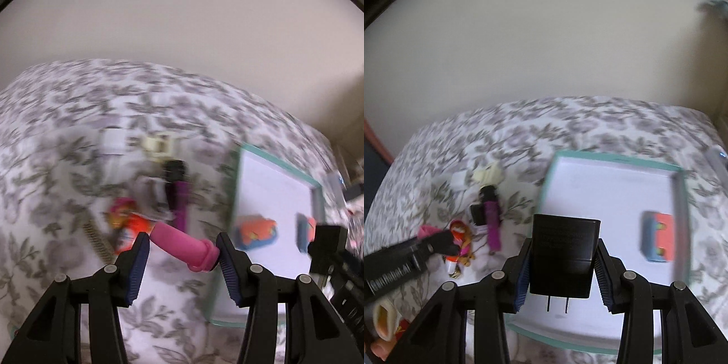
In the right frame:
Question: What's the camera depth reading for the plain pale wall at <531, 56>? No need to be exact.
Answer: It's about 41 centimeters away.

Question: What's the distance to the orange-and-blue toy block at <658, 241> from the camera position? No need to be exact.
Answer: Roughly 18 centimeters.

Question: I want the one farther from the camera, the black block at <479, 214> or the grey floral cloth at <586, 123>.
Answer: Looks like the grey floral cloth.

